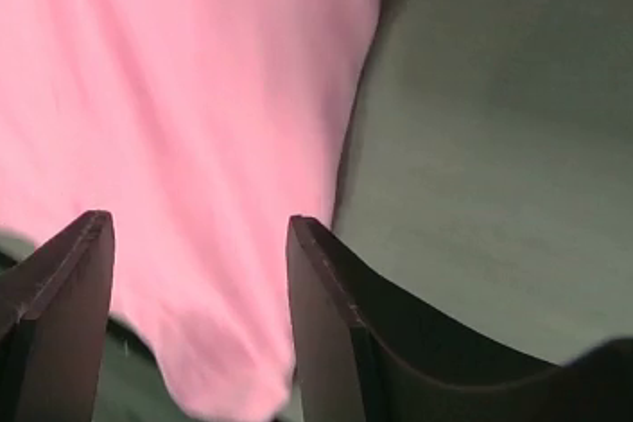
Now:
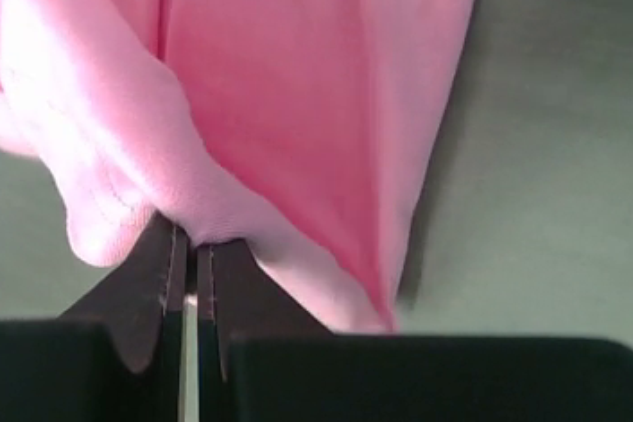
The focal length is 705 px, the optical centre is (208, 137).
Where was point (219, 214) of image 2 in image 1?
moved
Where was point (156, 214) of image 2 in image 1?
moved
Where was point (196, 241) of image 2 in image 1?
on the gripper
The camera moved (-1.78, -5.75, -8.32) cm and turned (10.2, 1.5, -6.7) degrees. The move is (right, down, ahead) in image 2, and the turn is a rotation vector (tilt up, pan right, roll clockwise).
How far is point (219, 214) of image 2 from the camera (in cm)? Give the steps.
In image 1: it moved, so can't triangulate
Estimated depth ≈ 12.9 cm
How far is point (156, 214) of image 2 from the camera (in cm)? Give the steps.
In image 1: it moved, so can't triangulate
Estimated depth ≈ 13.5 cm
